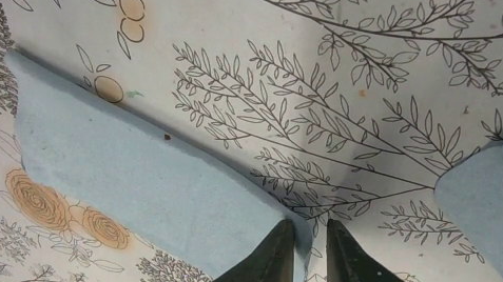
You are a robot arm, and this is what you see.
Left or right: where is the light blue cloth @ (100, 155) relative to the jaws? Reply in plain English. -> Relative to the end effector, the light blue cloth @ (100, 155) falls on the left.
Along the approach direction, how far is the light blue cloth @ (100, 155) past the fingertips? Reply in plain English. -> Along the tool axis, the light blue cloth @ (100, 155) sits beyond the tool tip by 3.8 centimetres.
